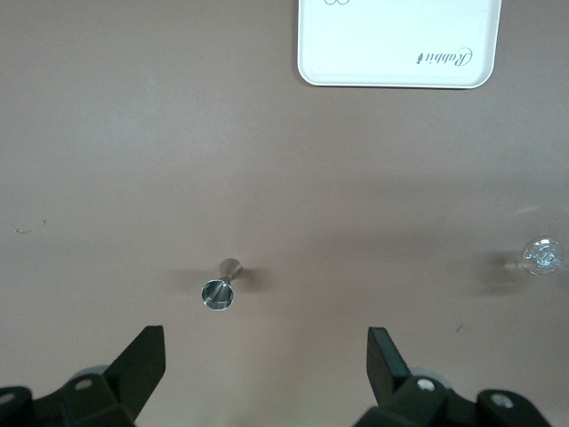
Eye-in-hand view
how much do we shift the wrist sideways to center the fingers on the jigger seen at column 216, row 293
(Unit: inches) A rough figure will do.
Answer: left 4in
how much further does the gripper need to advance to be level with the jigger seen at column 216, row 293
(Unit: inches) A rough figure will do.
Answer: 13in
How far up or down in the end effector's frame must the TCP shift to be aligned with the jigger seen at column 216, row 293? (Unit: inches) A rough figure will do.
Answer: down 3in
